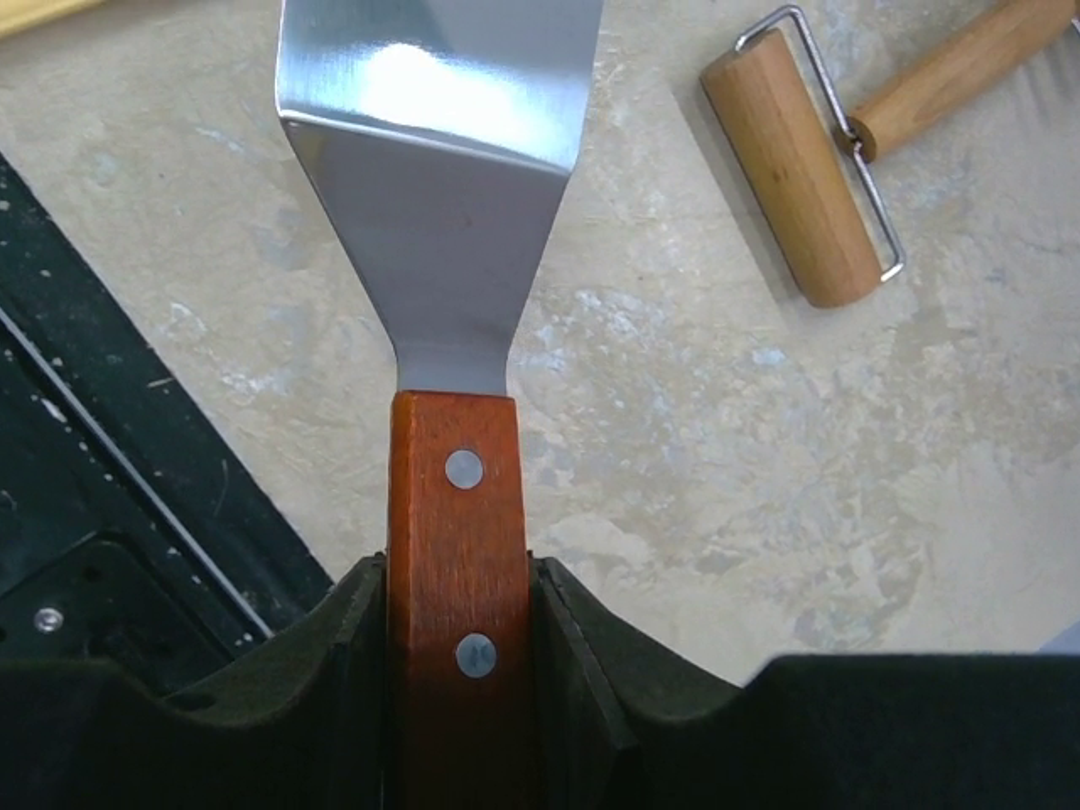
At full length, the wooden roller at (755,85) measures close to ten centimetres.
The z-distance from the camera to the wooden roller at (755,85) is twenty-five centimetres.
